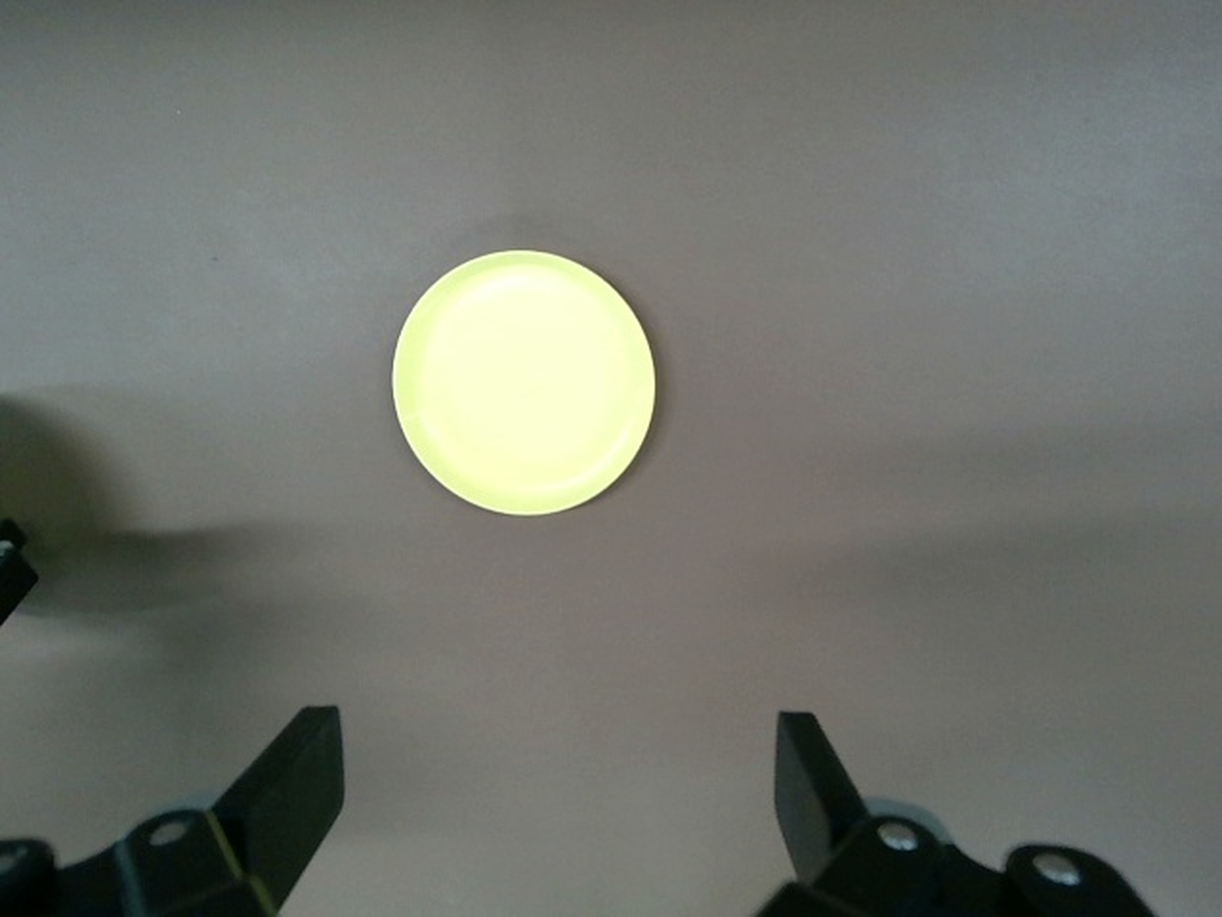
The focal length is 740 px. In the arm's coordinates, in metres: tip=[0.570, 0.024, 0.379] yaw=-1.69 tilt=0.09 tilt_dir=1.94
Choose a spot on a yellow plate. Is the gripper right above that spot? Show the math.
Yellow plate: pixel (524, 363)
Going straight down, the gripper lands at: (636, 460)
Gap right in the picture ≈ -0.080 m
Gap up in the picture ≈ 0.072 m
Picture right, in the arm's axes = (cos(yaw), sin(yaw)) = (cos(-1.69), sin(-1.69)) = (-0.119, -0.993)
Picture up, in the arm's axes = (-sin(yaw), cos(yaw)) = (0.993, -0.119)
Move = gap right × picture right + gap up × picture up = -0.080 × (-0.119, -0.993) + 0.072 × (0.993, -0.119) = (0.081, 0.071) m
New position = tip + move = (0.570, 0.024) + (0.081, 0.071) = (0.651, 0.095) m
Distance to move = √(0.081² + 0.071²) = 0.108 m
Lined up (within 0.02 m)? 0.108 ≥ 0.02, so no
